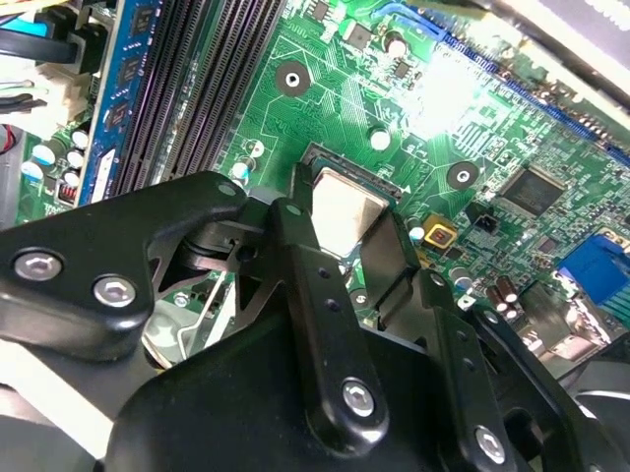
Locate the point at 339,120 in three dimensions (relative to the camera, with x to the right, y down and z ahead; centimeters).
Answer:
(0.9, -4.2, 14.3)

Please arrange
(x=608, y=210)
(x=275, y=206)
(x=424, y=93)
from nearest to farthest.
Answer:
(x=275, y=206)
(x=424, y=93)
(x=608, y=210)

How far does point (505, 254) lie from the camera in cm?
17.5

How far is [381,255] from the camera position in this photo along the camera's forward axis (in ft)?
0.479

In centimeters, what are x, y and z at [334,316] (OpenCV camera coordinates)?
(0.4, 1.7, 7.8)

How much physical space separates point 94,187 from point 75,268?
0.078 metres

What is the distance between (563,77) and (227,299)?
14.8cm

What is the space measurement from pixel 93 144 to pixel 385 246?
10.2 centimetres

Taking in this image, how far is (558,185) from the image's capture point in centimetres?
15.5

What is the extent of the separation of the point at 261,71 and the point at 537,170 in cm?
11.2

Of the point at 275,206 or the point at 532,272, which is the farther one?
the point at 532,272

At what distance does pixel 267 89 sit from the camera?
0.137 meters

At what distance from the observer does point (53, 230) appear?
69 mm

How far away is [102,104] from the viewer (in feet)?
0.356

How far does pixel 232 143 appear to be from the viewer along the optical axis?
0.488 ft

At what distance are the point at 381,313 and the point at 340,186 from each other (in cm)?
5.1

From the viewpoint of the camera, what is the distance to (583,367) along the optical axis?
0.137 m

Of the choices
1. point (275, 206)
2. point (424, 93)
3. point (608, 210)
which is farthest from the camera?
point (608, 210)

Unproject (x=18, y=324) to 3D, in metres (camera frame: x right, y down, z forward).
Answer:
(-0.044, 0.014, 0.058)

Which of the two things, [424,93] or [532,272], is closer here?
[424,93]

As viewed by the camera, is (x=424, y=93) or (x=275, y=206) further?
(x=424, y=93)

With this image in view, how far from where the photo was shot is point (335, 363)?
0.224 ft

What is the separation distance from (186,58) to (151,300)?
0.094 meters
